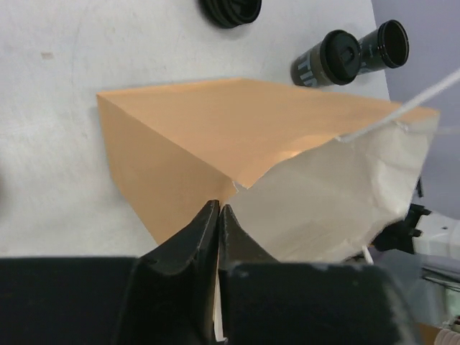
For the black cup at <331, 62>, what's the left/right correction for the gripper? Use cm.

16.5 to the right

How far is it, along the gripper's heading, from the fingertips to the black cup at <331, 62>? Use cm. Leave out the unit.

34.5

